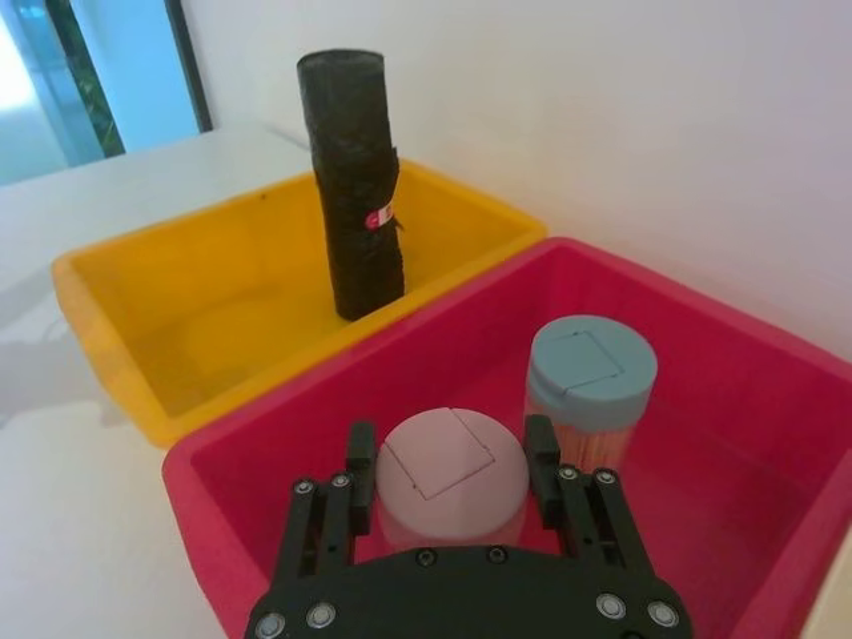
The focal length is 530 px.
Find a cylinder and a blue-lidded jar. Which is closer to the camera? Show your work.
Cylinder: at (353, 187), depth ≈ 29.4 cm
Blue-lidded jar: at (589, 380), depth ≈ 20.2 cm
Comparison: 20.2 < 29.4
Closer to the camera: blue-lidded jar
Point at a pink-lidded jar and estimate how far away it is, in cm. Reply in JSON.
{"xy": [449, 486], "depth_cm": 16.2}
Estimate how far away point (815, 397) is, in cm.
23.0
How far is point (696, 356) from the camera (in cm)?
26.6
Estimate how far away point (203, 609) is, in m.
0.22
